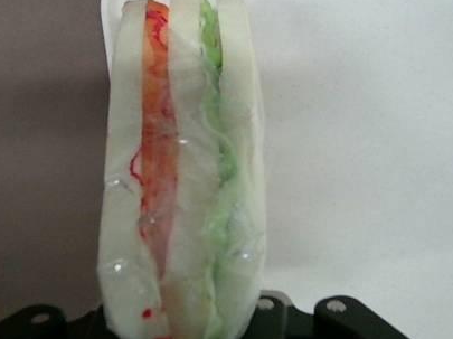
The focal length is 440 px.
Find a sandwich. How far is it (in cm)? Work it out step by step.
Pixel: (182, 176)
Edge pixels: (104, 182), (265, 192)
Apparent size = √((265 - 104)² + (192 - 182)²) = 161 px
True size ≈ 4.0 cm
Distance from the camera = focal length · true size / apparent size = 440 · 4.0 / 161 = 10.9 cm
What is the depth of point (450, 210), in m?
0.239
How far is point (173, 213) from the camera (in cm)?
10.3
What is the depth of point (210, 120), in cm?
11.1
